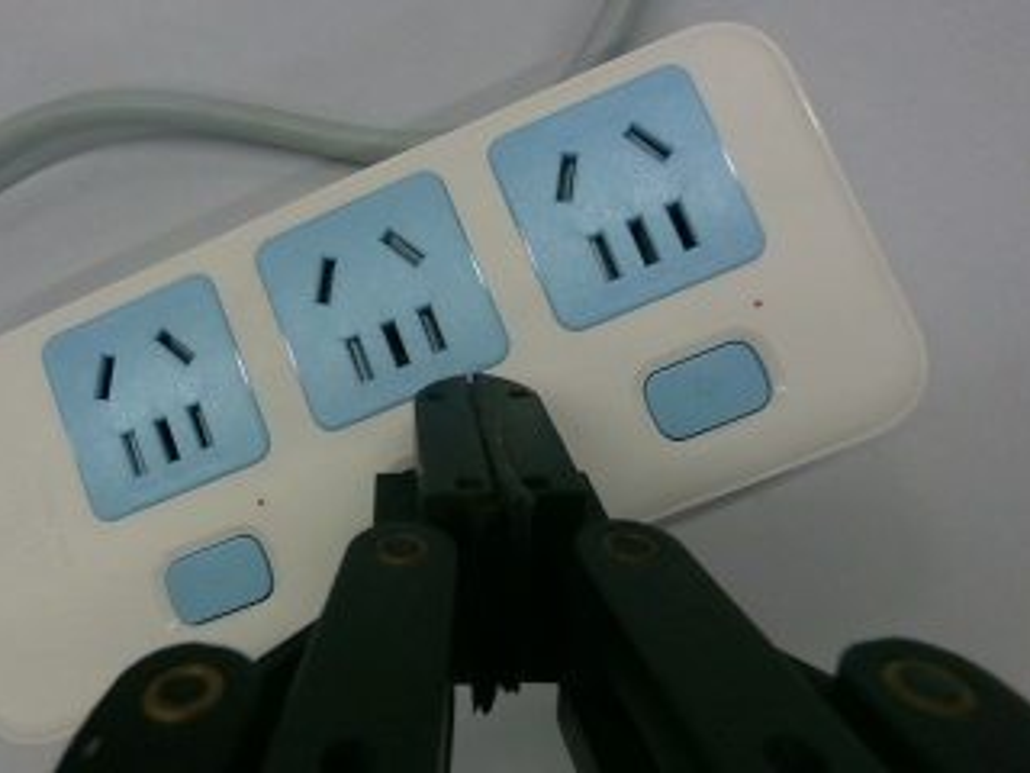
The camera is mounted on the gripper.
Relative to the camera, the blue button at pixel column 706, row 391 sits at a depth of 107 millimetres.
The width across the blue button at pixel column 706, row 391 works out to 11 millimetres.
The distance of the blue button at pixel column 706, row 391 from the power strip at pixel column 613, row 249 is about 26 millimetres.
Measured along its longest side, the blue button at pixel column 706, row 391 is about 18 millimetres.
Relative to the camera, the power strip sits at a depth of 110 millimetres.
